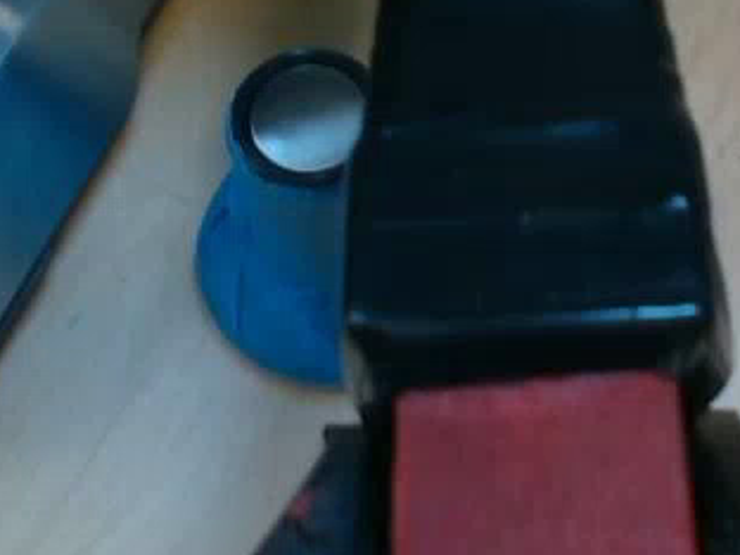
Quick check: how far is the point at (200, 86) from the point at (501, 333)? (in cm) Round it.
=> About 21 centimeters.
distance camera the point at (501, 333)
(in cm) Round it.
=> About 10 centimeters.
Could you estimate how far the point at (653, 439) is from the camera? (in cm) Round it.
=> About 10 centimeters.
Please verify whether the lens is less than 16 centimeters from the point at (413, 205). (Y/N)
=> Y.
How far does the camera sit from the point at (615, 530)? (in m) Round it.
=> About 0.09 meters.
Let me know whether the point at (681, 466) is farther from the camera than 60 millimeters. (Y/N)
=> Y.
